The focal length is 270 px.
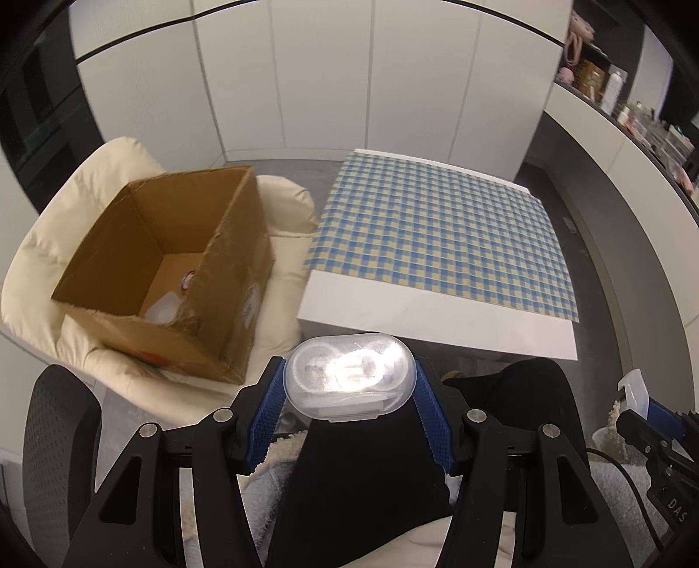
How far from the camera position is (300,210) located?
20.58 inches

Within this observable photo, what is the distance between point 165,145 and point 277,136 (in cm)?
63.5

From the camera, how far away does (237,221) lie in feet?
1.039

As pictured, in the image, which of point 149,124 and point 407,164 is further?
point 149,124

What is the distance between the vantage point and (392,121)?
114.6 centimetres

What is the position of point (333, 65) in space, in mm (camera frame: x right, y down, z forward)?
(-70, -1074, 912)

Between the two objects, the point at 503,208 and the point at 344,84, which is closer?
the point at 503,208

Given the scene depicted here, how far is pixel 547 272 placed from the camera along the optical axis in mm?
475

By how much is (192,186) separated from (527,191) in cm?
85.9

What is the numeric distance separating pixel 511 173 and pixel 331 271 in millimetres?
1427

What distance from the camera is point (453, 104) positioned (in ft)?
3.246

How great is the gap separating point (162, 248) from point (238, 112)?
113.0cm

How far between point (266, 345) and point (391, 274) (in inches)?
9.77

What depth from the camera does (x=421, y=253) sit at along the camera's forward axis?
487 millimetres

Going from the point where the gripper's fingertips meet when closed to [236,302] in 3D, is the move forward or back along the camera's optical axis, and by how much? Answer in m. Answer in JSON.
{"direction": "forward", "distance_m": 0.213}

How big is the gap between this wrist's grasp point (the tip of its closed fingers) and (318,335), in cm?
32.4

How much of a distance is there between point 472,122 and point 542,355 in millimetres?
1219

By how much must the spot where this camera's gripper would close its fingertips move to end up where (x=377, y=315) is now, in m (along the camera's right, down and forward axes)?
(0.046, -0.004, 0.290)

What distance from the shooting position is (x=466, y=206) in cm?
56.7

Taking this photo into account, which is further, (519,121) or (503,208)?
(519,121)

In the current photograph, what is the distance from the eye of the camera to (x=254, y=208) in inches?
14.63

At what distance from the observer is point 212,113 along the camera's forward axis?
1.135m

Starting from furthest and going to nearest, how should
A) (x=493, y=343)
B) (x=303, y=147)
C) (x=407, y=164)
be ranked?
(x=303, y=147)
(x=407, y=164)
(x=493, y=343)

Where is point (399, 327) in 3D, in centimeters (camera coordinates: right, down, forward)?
(8.0, 4.8, 41.1)

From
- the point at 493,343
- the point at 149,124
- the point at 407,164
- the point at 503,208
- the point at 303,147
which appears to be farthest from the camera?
the point at 303,147

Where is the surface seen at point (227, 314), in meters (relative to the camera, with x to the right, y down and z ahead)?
(-0.154, 0.024, 0.319)

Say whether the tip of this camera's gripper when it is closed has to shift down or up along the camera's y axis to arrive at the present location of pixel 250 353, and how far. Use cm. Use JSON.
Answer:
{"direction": "down", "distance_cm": 6.2}
